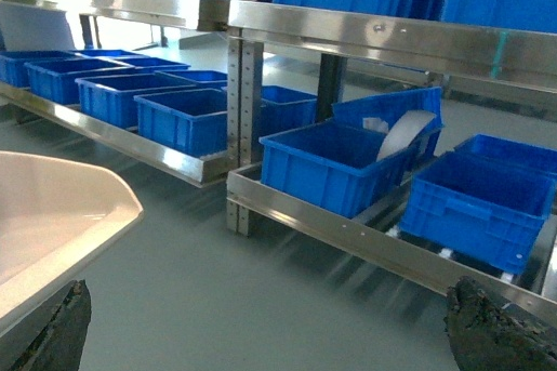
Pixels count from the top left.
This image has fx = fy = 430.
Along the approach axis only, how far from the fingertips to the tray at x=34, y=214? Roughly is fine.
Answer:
18 cm
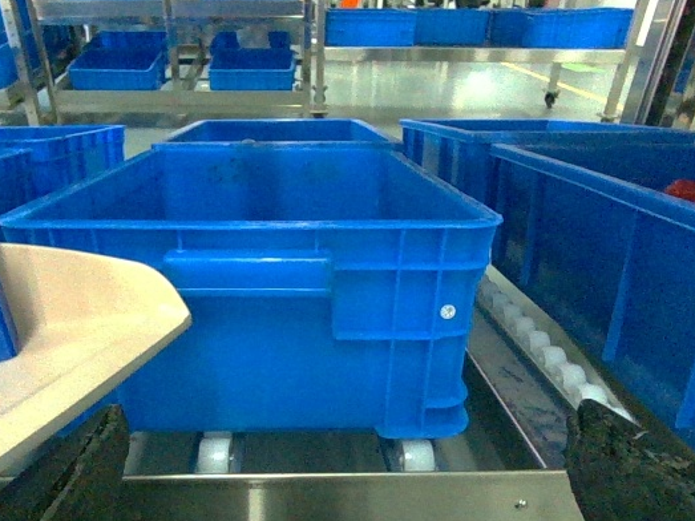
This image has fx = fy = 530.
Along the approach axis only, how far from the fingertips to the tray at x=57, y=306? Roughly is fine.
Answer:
19 cm
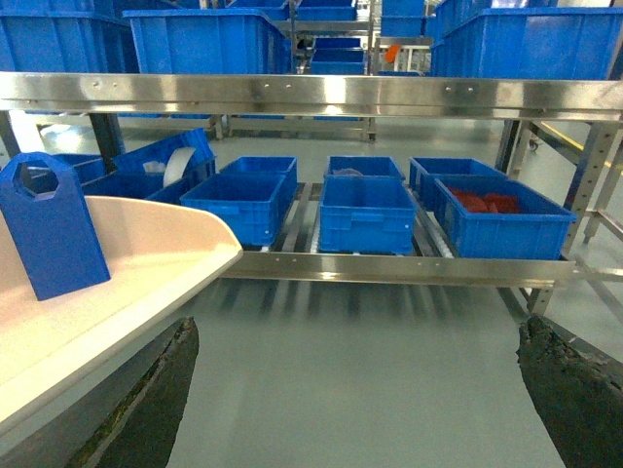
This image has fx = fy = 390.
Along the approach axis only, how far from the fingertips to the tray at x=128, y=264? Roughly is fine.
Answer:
17 cm
